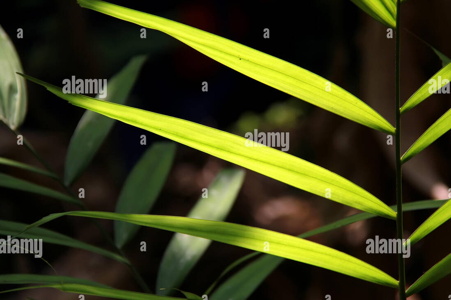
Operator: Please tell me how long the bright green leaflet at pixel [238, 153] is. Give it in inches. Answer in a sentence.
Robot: I'd say 9.4 inches.
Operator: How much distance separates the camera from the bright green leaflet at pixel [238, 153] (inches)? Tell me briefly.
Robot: Close to 13.4 inches.
